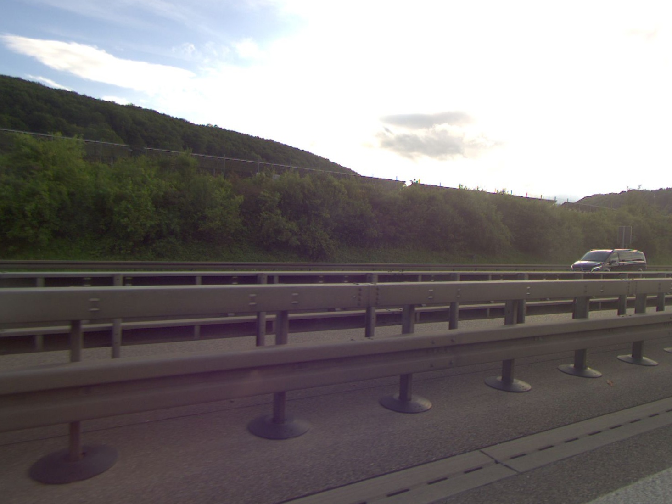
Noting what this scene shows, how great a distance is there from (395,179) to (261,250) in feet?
63.4

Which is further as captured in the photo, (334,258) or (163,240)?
(334,258)

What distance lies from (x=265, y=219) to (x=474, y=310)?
20.7m

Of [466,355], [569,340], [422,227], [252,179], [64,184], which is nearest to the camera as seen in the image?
[466,355]

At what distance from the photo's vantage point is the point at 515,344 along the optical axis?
4355mm

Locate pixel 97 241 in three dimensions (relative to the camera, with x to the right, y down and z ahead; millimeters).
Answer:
(-11742, -499, 23045)

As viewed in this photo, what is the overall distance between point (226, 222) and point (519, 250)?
83.6 ft

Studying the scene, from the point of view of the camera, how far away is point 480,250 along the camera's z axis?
117 feet

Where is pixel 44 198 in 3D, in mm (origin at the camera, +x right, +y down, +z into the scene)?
(-13169, -2318, 21276)

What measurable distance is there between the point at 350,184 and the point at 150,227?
15.1 metres

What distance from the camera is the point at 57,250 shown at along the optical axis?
871 inches

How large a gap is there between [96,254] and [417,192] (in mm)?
21696

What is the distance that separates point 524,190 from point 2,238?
148 ft

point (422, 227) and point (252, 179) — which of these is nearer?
point (252, 179)

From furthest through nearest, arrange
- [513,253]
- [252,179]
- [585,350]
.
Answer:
[513,253] > [252,179] > [585,350]

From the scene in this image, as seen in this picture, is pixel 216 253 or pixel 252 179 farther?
pixel 252 179

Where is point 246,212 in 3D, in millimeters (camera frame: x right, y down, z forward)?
(-5416, -2322, 27796)

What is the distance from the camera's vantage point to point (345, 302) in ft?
12.1

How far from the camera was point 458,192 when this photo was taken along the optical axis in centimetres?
3788

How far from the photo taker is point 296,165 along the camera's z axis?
36.9m

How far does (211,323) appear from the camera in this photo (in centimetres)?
471

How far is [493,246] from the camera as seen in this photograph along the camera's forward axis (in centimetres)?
3592

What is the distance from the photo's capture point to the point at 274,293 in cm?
341
